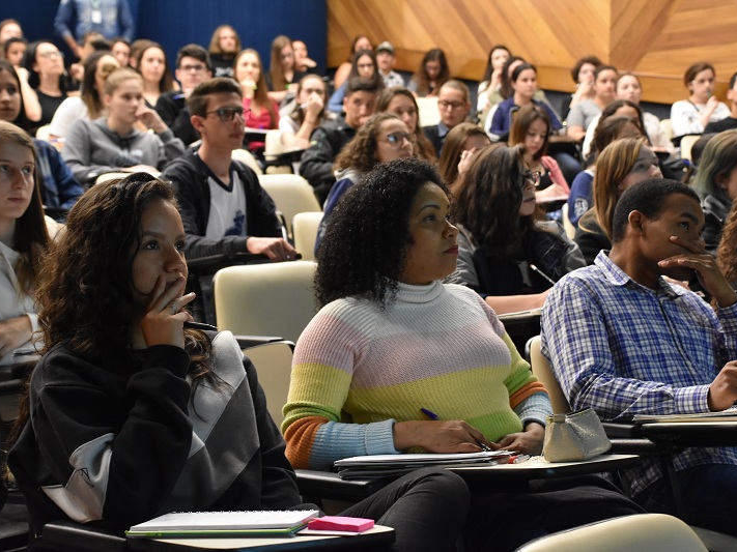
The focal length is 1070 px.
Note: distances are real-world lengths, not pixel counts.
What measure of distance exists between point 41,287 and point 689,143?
235 inches

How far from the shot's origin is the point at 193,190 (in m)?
4.02

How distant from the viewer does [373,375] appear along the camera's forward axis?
207cm

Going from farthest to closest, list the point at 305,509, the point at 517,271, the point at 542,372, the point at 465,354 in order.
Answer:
the point at 517,271
the point at 542,372
the point at 465,354
the point at 305,509

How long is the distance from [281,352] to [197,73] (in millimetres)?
5336

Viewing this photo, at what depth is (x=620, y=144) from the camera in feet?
12.7

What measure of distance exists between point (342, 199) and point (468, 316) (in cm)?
36

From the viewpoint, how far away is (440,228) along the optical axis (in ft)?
7.18

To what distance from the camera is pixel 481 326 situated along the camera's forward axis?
2206 millimetres

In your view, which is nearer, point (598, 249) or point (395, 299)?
point (395, 299)

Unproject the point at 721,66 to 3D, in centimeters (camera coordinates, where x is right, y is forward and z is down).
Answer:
(285, 861, -169)

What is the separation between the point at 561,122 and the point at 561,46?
1076 mm

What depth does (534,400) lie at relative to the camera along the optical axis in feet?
7.34

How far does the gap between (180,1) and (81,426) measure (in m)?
9.53

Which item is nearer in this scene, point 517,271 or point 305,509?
point 305,509

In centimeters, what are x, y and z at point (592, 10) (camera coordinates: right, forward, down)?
(197, 941, -234)

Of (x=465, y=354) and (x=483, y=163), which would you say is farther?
(x=483, y=163)

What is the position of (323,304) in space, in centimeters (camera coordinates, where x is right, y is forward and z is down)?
(-9, 223, 6)

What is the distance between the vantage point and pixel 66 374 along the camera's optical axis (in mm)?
1617

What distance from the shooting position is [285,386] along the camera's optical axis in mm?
2578

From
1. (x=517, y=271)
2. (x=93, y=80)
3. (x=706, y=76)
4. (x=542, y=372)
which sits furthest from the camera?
(x=706, y=76)

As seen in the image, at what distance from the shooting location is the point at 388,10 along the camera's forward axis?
1099 centimetres

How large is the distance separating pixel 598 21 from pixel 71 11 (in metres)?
4.75
